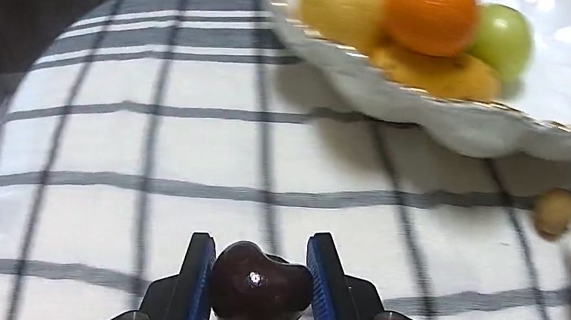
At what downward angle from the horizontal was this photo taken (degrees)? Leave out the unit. 50
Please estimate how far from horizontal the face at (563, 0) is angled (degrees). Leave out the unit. 53
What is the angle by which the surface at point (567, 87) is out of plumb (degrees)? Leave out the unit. 77
